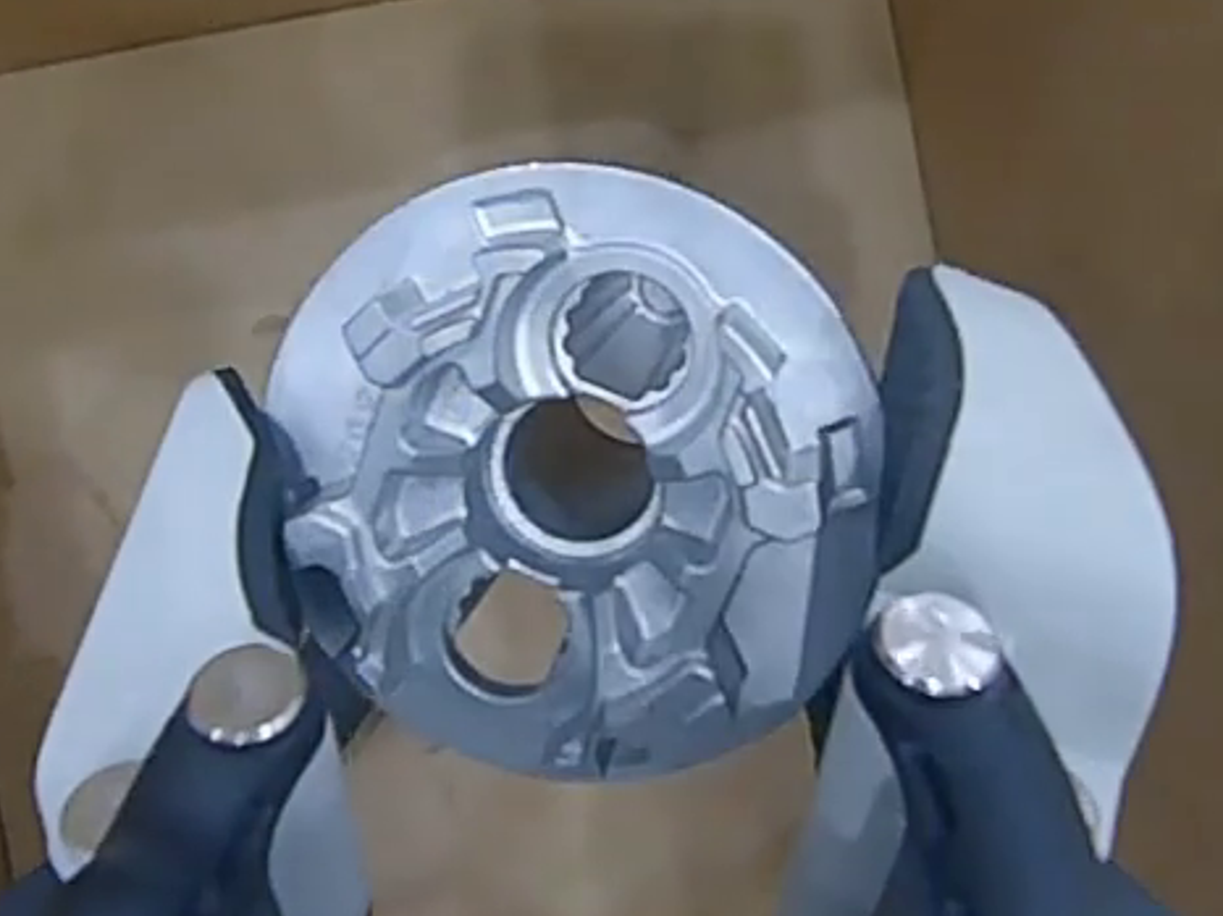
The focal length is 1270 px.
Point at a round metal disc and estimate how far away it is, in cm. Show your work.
Position in the image: (696, 523)
Edge pixels: (305, 469), (877, 469)
Span in the image = 877 - 305 = 572 px
Physical span: about 4.9 cm
Depth = focal length * physical span / span in the image = 1270 * 4.9 / 572 = 10.9 cm
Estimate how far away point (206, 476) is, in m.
0.105
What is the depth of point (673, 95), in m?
0.268
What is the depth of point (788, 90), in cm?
26.9
